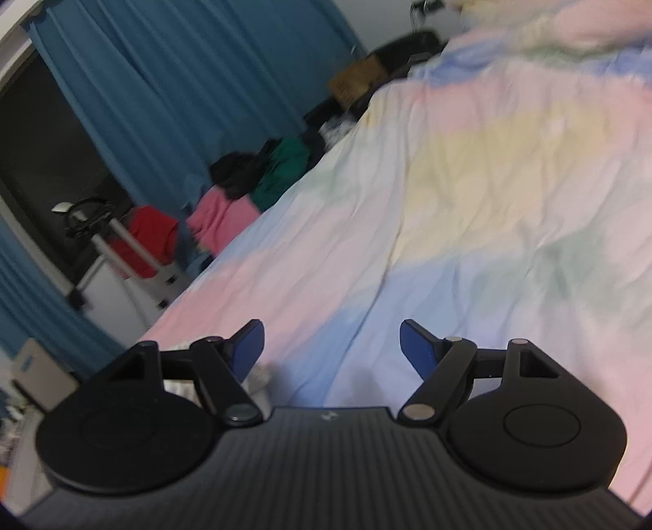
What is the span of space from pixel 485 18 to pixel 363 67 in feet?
2.122

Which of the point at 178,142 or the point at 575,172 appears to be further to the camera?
the point at 178,142

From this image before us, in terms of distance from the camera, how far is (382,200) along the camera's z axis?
0.406 metres

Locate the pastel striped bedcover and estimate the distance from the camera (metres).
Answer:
(469, 184), 0.334 metres

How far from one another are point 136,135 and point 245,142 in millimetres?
605

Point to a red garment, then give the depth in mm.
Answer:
[151, 237], 1207 mm

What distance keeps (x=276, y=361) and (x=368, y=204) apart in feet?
0.796

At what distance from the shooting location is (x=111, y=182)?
1381mm

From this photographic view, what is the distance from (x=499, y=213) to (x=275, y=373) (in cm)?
28.5

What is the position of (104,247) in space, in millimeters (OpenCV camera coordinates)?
(-911, -43, 962)

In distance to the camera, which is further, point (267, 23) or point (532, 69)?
point (267, 23)

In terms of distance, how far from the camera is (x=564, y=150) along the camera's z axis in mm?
267

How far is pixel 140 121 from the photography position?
1242mm

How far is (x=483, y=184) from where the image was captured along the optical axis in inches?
12.56

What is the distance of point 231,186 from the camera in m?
1.320

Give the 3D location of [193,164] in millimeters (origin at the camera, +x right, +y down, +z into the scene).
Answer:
(-730, -494, 1431)

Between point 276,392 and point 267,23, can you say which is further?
point 267,23

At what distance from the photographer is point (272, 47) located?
51.27 inches

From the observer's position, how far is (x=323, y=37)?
1.357 meters
